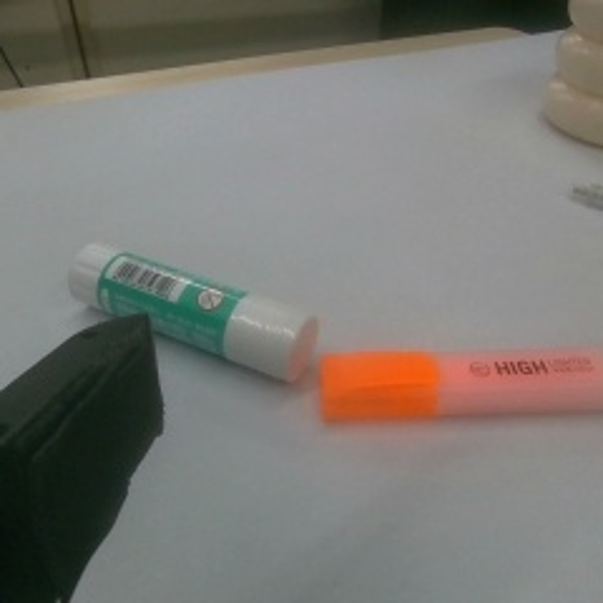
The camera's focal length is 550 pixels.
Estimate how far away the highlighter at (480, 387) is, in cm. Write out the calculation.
Physical size ≈ 2.1 cm
Edges: (480, 353), (481, 413)
Size in the image = √((481 − 480)² + (413 − 353)²) = 60 px
Distance = focal length × physical size ÷ size in the image = 550 × 2.1 ÷ 60 = 19.2 cm
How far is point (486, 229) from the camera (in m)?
0.287
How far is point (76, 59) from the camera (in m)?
1.314
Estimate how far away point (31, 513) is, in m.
0.059
